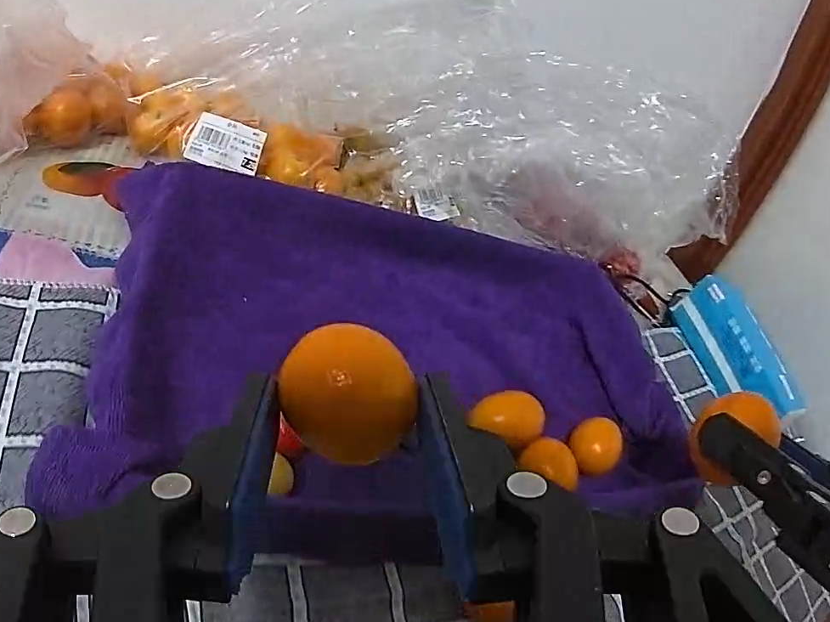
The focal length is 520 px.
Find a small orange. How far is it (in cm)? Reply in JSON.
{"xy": [347, 392], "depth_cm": 10.7}
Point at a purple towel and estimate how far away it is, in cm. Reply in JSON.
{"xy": [356, 276], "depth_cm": 32.9}
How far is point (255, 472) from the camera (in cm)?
8.6
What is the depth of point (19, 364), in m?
0.198
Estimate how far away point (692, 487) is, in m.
0.235
